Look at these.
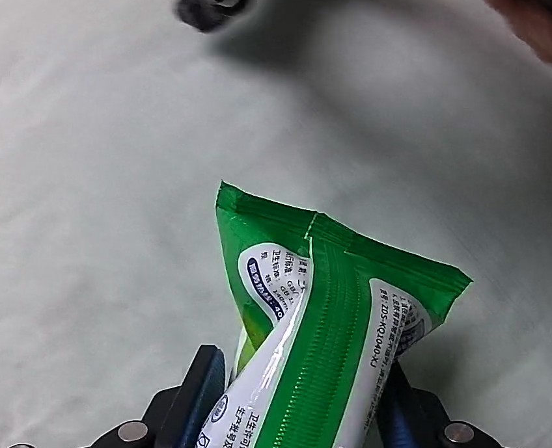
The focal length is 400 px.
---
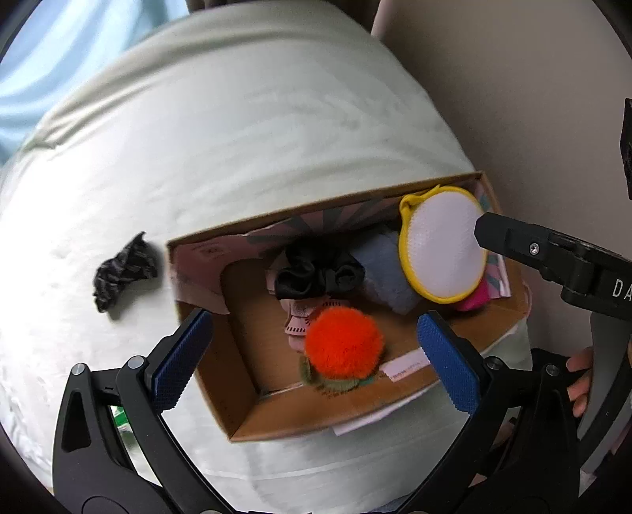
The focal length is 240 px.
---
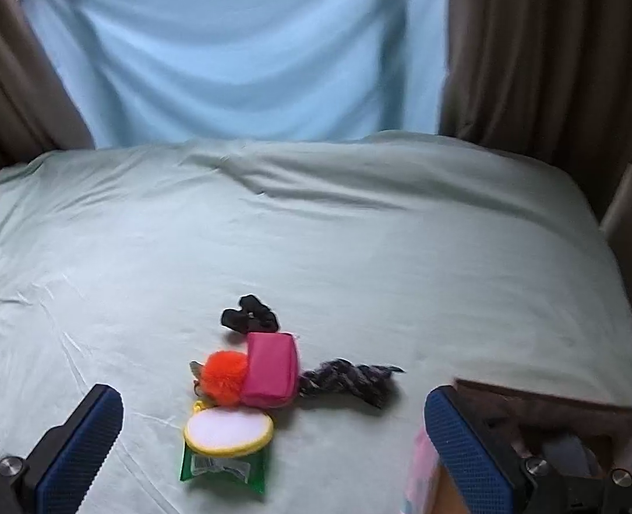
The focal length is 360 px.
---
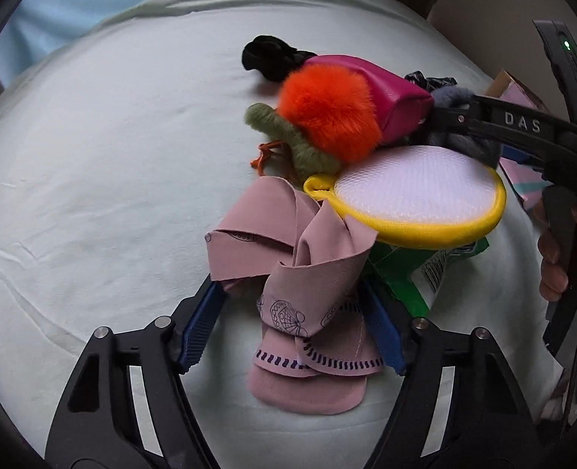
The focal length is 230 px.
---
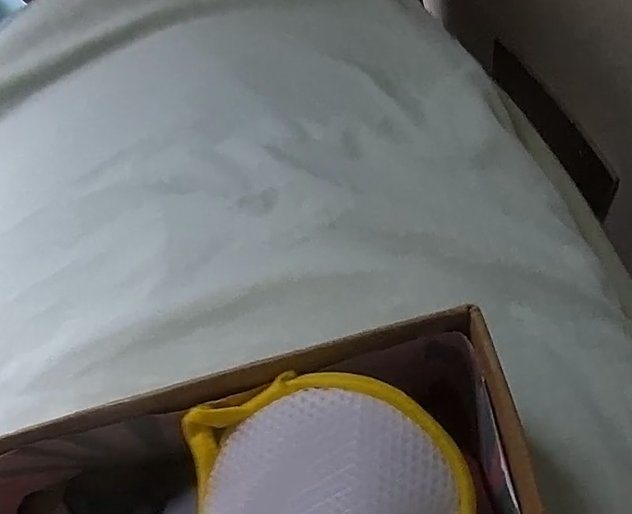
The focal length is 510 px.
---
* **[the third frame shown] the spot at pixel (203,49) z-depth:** 87 centimeters.
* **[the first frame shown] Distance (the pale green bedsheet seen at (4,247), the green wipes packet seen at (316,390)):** 15 centimeters.
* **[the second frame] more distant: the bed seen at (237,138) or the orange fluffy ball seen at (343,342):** The bed.
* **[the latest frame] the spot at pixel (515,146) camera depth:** 30 centimeters.
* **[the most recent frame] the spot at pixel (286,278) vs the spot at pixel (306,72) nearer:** The spot at pixel (286,278).
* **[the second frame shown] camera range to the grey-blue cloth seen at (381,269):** 21 centimeters.
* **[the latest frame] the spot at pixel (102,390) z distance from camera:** 29 centimeters.
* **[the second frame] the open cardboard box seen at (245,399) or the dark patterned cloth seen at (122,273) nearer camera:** The open cardboard box.
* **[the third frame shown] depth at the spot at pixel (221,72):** 92 centimeters.
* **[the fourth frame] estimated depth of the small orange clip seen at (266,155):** 14 centimeters.
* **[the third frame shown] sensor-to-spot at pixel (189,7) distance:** 77 centimeters.
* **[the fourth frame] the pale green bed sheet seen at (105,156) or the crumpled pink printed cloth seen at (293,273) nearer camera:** The crumpled pink printed cloth.
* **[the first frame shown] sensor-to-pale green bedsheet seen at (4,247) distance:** 15 centimeters.
